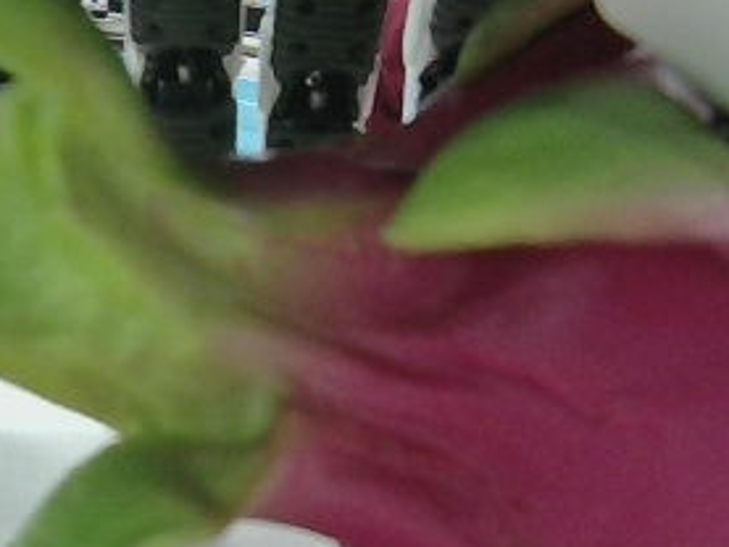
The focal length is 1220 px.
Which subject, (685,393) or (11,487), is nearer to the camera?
(685,393)

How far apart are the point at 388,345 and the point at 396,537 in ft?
0.058

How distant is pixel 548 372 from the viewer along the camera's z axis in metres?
0.107

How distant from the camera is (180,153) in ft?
0.353

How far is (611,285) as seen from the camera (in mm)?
108

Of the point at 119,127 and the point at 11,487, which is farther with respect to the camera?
the point at 11,487

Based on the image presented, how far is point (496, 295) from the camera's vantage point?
109 millimetres

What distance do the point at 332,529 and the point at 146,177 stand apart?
0.036 metres

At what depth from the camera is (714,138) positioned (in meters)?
0.100

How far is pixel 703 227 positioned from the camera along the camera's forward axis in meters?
0.099

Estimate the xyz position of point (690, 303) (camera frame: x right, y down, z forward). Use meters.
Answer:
(0.027, 0.003, 0.108)

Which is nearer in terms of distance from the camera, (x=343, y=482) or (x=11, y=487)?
(x=343, y=482)

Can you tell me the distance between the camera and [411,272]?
0.357ft

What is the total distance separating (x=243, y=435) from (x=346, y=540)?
1.4 cm

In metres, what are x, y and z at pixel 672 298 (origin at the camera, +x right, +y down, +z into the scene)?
(0.026, 0.002, 0.108)

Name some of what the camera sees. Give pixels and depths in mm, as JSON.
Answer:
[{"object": "fruit", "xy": [609, 500], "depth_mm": 110}]

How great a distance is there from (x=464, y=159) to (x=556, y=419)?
2.4cm

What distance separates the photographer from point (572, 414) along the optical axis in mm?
108
